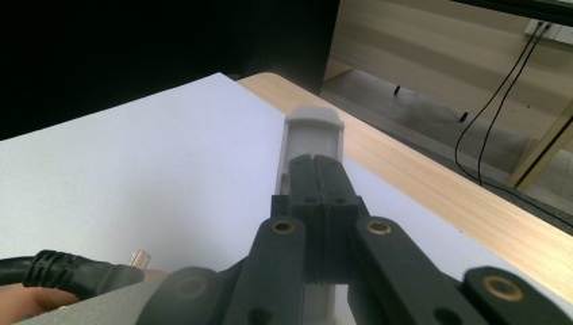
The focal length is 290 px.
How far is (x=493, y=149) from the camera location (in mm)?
1467

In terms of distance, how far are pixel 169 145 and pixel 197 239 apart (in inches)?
5.28

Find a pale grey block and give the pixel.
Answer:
(311, 132)

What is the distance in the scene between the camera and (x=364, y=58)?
4.706 ft

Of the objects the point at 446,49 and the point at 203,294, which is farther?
the point at 446,49

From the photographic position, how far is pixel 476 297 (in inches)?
2.04

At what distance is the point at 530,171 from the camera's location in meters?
1.181

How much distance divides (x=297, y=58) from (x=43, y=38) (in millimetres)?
806

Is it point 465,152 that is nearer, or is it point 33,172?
point 33,172

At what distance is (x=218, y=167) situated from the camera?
12.16 inches

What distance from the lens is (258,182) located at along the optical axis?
0.295 m

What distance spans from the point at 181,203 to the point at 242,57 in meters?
0.736

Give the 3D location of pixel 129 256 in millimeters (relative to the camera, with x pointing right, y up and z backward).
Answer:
(-122, -73, -228)

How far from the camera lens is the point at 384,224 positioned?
7.2 cm

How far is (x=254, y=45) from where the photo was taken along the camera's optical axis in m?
0.925

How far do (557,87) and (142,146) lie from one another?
1.324m

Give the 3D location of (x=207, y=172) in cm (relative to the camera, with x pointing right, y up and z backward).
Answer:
(-8.0, -1.0, -30.1)

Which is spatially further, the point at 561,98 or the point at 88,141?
the point at 561,98
